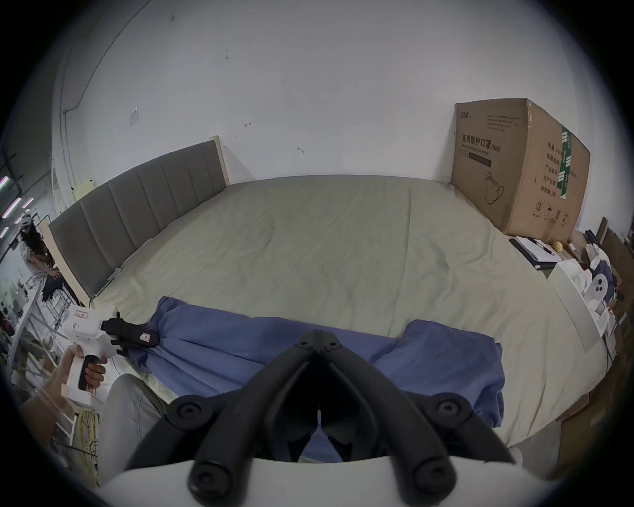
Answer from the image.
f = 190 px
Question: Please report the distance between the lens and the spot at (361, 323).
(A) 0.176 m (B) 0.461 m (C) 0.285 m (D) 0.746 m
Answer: (C)

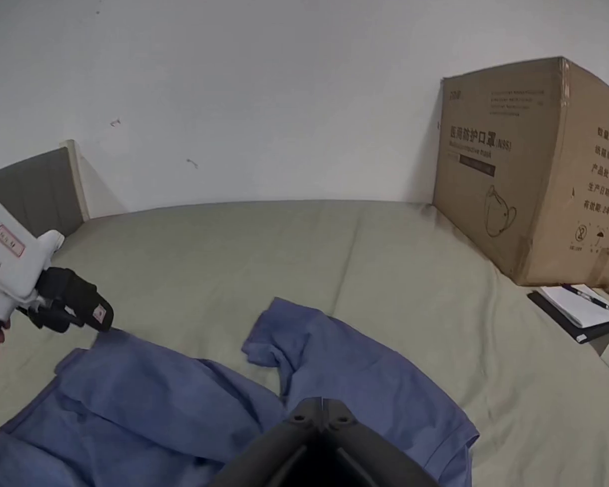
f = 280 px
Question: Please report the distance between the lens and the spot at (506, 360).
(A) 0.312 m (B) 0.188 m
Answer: (A)

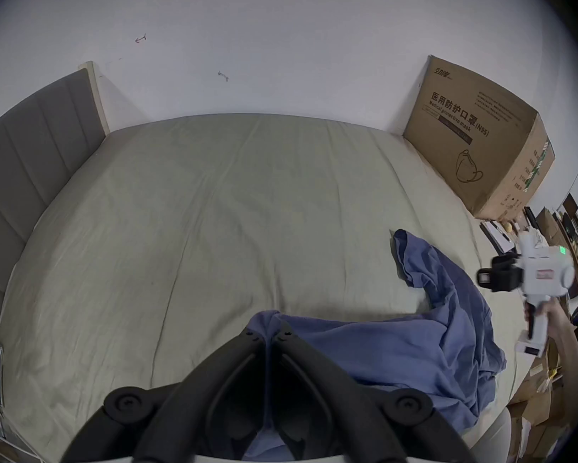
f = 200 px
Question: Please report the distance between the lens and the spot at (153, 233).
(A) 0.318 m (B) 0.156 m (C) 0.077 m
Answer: (A)

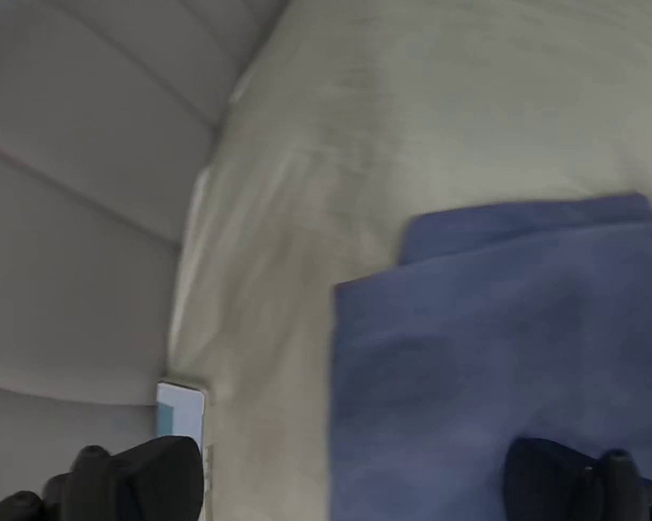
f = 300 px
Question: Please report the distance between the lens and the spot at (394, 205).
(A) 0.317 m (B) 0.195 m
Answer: (B)

